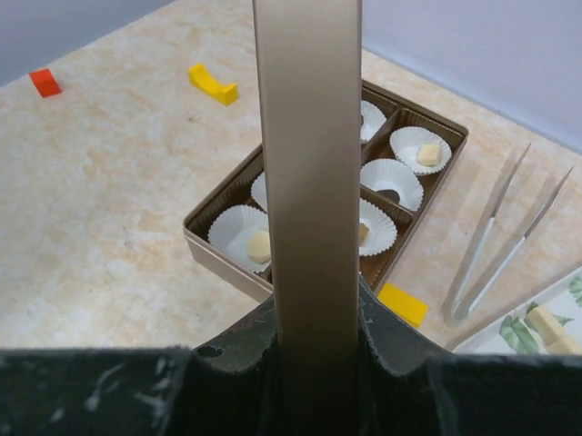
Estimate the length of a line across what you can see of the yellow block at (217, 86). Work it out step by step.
True size ≈ 8.2 cm
Endpoints: (189, 69), (236, 98)
Size in the image = √((236 - 189)² + (98 - 69)²) = 55 px
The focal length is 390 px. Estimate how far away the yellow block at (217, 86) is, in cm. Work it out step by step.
Distance = focal length · true size / size in the image = 390 · 8.2 / 55 = 58.1 cm
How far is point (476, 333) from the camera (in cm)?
39.6
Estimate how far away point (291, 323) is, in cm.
8.1
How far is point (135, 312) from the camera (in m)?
0.39
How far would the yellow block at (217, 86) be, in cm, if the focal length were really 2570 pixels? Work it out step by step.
Distance = focal length · true size / size in the image = 2570 · 8.2 / 55 = 383.2 cm
